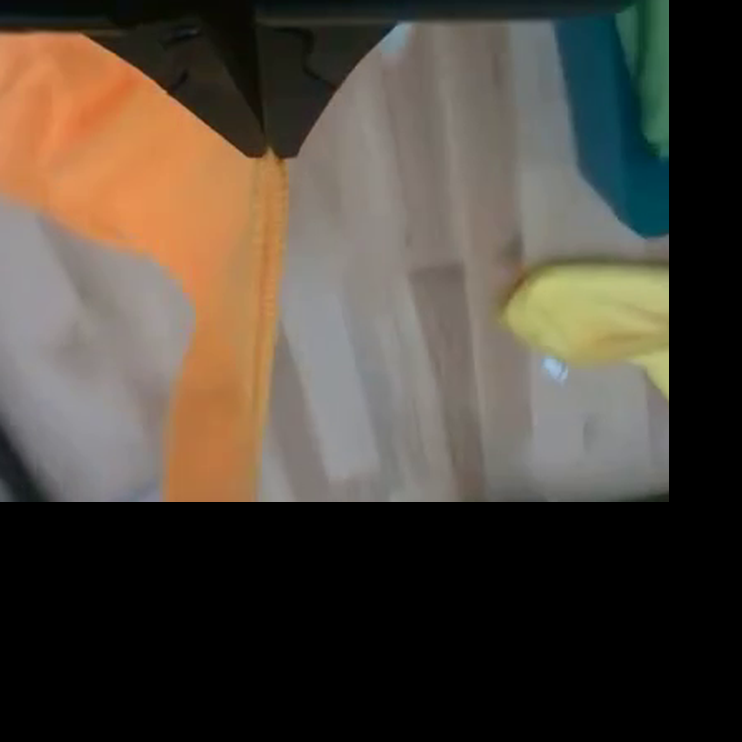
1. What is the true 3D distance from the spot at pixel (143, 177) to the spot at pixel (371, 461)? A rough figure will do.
Approx. 12 inches.
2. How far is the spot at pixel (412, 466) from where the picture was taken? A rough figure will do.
Approx. 18 inches.
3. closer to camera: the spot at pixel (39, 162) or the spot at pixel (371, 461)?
The spot at pixel (39, 162).
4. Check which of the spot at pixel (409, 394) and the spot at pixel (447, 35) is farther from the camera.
The spot at pixel (409, 394).
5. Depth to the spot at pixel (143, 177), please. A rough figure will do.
Approx. 12 inches.
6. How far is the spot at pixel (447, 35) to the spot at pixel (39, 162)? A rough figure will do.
Approx. 10 inches.
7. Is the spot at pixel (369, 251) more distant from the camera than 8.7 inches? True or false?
True.
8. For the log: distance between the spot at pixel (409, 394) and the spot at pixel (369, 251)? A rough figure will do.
Approx. 5 inches.
